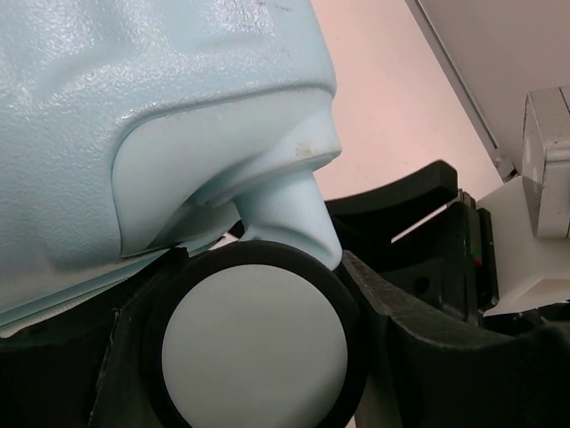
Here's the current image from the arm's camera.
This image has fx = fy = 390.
Compared with the surface at (x=434, y=243), is the surface at (x=250, y=427) farther from the camera?
=> no
What is the true 3D distance from the surface at (x=501, y=257) to the black-rimmed caster wheel at (x=251, y=354), in metres? Digits only.
=> 0.109
Looking at this photo, what's the depth of the surface at (x=68, y=172), in metres? Digits only.
=> 0.082
Give the 3D distance separating the surface at (x=434, y=243) and the surface at (x=83, y=182). (in metres) Digits only.
=> 0.141
Check whether the distance from the camera to the black-rimmed caster wheel at (x=251, y=354) exceeds 0.04 m.
=> yes
Depth check: is the surface at (x=249, y=206) in front of the surface at (x=501, y=257) from the camera's point of view?
=> yes
Is the surface at (x=247, y=393) in excess of 0.2 m from the lens?
=> no
what depth is the surface at (x=83, y=182) at
(in metres) Digits only.
=> 0.083
